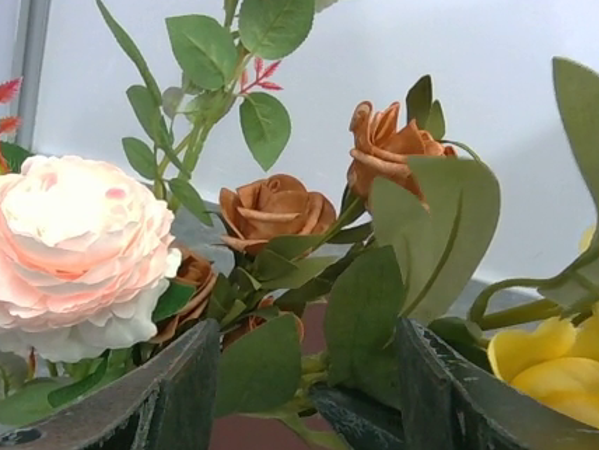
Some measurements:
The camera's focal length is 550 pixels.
1. how far away is the spot at pixel (393,124) from the spot at pixel (505,31)
I need it in cm.
71.3
2. Checking: how far is the spot at pixel (114,93) from my camera right now? I need it in cm.
85.1
3. What's the additional depth of the spot at pixel (543,184) compared with the spot at pixel (393,124)? I need it in cm.
78.3
